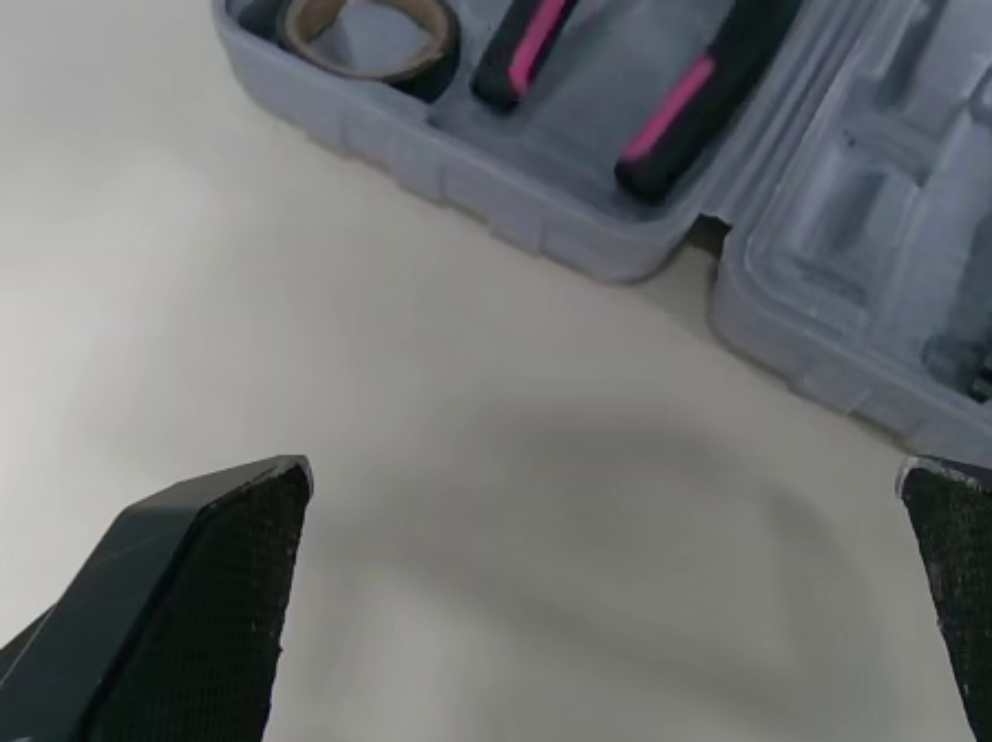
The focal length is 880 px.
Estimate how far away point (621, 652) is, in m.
0.157
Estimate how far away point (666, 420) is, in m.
0.183
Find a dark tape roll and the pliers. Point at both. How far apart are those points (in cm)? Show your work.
Dark tape roll: pixel (317, 1), depth: about 21.0 cm
Pliers: pixel (674, 126), depth: about 19.2 cm
Difference in the image plane: about 9.2 cm
Depth difference = 21.0 - 19.2 = 1.8 cm
Distance = sqrt(difference in the image plane^2 + depth difference^2) = sqrt(9.2^2 + 1.8^2) = 9.4 cm
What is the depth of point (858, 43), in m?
0.221
